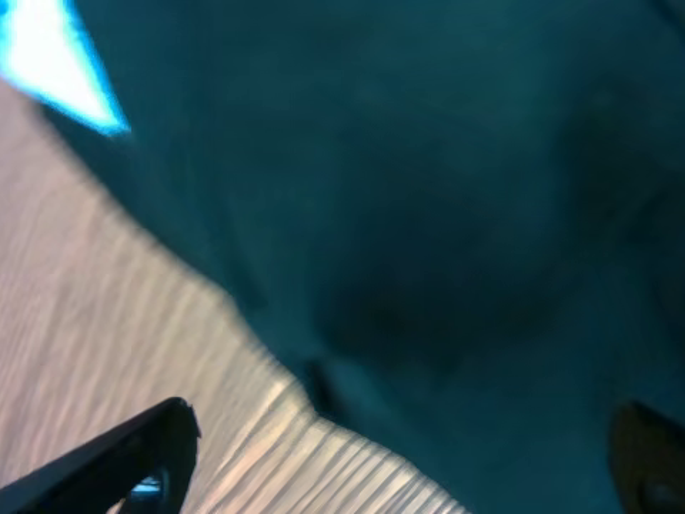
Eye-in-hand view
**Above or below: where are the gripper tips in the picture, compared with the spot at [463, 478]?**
The gripper tips appear above the spot at [463, 478] in the picture.

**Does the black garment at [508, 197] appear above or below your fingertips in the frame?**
The black garment at [508, 197] appears above the fingertips in the frame.

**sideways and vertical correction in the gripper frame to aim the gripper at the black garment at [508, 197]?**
The gripper should go 33 mm right and 28 mm up.

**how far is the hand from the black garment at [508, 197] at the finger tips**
It's 79 mm.

